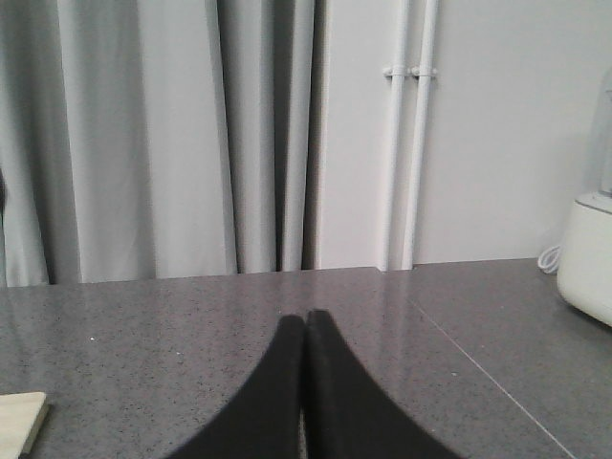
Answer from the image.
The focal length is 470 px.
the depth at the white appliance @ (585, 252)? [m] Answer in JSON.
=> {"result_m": 0.689}
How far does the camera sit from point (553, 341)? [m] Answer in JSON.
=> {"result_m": 0.640}
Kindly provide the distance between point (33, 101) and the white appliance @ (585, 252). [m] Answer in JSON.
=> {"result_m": 0.844}
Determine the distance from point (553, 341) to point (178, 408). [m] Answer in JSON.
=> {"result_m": 0.492}
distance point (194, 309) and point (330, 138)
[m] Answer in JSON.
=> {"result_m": 0.362}
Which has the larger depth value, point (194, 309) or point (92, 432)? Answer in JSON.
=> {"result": "point (194, 309)"}
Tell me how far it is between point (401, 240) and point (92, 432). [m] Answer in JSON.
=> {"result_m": 0.603}
